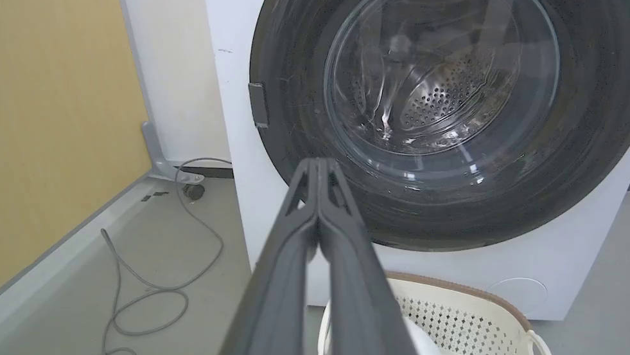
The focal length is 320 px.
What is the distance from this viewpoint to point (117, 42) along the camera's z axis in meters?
0.889

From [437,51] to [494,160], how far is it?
18.4 centimetres

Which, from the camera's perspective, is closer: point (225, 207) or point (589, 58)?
point (589, 58)

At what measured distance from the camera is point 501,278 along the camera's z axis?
1.824ft

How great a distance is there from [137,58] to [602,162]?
1174 mm

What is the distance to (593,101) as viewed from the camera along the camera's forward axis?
1.150 feet

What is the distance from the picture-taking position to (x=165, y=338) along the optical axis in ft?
2.190

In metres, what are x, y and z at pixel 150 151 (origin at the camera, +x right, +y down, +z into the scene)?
(-0.575, -0.091, 1.103)

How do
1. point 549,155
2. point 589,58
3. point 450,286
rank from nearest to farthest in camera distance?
point 589,58, point 549,155, point 450,286

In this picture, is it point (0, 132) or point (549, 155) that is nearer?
point (549, 155)

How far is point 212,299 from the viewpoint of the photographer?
0.742 m

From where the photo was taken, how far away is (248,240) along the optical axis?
59.7 cm

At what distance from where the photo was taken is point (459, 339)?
569mm

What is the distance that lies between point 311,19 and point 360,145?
207mm

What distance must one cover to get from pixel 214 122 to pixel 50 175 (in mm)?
470

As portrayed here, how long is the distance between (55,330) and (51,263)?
0.657ft

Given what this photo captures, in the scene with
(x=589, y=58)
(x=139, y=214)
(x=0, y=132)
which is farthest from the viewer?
(x=139, y=214)

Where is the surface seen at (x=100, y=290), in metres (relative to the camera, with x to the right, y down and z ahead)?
(-0.519, 0.273, 0.785)

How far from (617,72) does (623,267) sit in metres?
0.654

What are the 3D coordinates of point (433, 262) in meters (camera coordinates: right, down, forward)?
(0.208, 0.148, 0.555)

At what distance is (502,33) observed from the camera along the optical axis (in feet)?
1.253

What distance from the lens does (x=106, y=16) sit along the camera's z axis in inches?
33.16

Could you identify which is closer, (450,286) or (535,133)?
(535,133)
